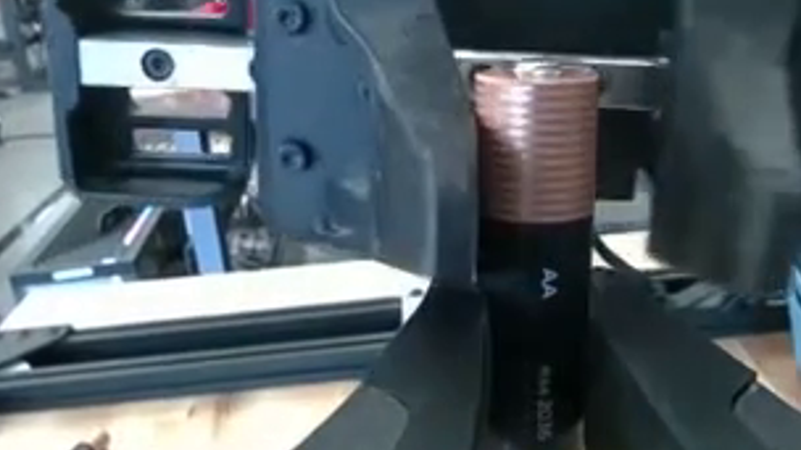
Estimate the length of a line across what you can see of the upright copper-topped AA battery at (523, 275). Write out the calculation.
True span ≈ 1.2 cm
Edges: (480, 275), (588, 275)
Apparent span = 588 - 480 = 108 px
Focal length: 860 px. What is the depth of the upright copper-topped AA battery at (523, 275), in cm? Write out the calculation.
Depth = focal length * true span / apparent span = 860 * 1.2 / 108 = 9.6 cm
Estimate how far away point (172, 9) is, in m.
0.169
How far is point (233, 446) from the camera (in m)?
0.494
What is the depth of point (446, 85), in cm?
10.5
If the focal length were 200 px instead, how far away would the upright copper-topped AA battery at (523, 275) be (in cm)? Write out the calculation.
Depth = focal length * true span / apparent span = 200 * 1.2 / 108 = 2.2 cm
